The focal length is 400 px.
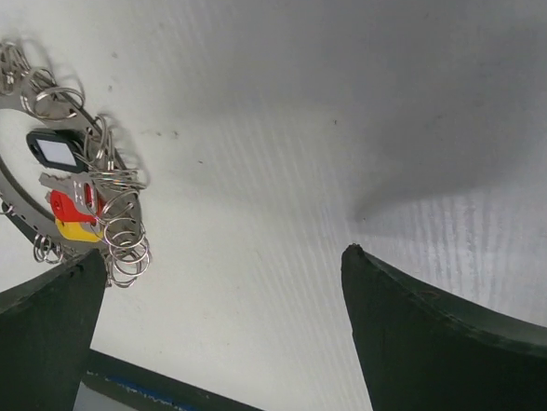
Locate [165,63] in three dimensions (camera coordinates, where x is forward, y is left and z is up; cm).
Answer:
(13.8, 3.8, 5.0)

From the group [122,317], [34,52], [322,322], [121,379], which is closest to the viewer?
[34,52]

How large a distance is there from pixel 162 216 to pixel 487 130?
0.14 meters

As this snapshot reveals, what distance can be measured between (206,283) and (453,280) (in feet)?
0.41

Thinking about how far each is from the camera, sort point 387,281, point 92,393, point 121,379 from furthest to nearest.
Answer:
1. point 92,393
2. point 121,379
3. point 387,281

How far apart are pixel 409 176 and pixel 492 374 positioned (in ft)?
0.23

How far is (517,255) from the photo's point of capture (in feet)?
0.43

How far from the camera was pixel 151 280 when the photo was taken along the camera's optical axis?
25.0 cm

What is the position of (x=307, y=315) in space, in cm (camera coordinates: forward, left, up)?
(20.0, -1.6, -5.4)

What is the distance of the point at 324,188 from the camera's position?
0.475ft

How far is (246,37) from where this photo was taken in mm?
121

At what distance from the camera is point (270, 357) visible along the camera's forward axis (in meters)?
0.24

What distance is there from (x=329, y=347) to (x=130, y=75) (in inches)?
6.28

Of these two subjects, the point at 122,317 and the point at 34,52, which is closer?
the point at 34,52

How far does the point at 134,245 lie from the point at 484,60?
0.19 meters

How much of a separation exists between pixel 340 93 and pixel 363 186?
0.03m

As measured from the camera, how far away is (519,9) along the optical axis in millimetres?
94

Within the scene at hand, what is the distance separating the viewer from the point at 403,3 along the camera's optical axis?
3.97 inches

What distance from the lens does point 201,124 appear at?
149 mm

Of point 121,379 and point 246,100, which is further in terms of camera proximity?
point 121,379

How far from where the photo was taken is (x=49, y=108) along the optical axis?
0.18m

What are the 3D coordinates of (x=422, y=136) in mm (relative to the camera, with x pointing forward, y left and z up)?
(119, -42, 20)

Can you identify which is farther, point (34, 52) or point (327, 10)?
point (34, 52)
